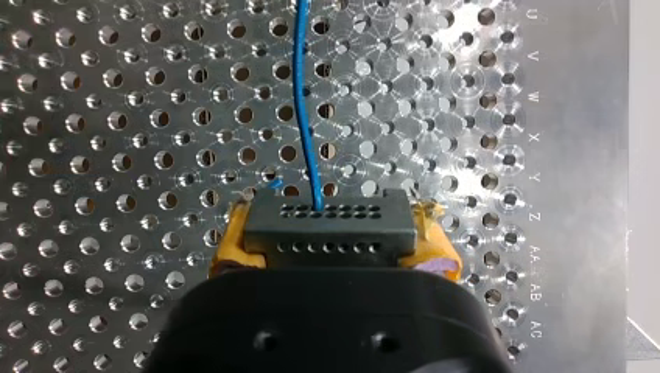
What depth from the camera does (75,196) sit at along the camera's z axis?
0.23 metres

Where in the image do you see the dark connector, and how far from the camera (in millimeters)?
(327,223), 120 millimeters

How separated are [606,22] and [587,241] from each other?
0.374 feet

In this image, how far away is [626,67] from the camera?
239 mm

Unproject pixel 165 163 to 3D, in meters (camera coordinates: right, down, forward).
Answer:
(-0.082, -0.018, 0.233)

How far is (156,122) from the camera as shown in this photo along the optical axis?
23.0cm

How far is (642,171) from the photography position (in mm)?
252

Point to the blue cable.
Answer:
(302,117)

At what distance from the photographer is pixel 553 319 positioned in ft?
0.86

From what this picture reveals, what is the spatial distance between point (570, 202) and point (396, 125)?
0.348 ft

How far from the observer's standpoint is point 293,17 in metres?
0.22

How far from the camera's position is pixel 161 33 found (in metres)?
0.23

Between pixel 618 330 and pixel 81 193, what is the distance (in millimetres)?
293

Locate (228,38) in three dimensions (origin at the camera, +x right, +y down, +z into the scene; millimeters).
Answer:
(-50, -77, 224)

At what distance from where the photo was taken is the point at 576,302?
26.0cm

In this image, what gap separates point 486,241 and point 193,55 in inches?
6.97
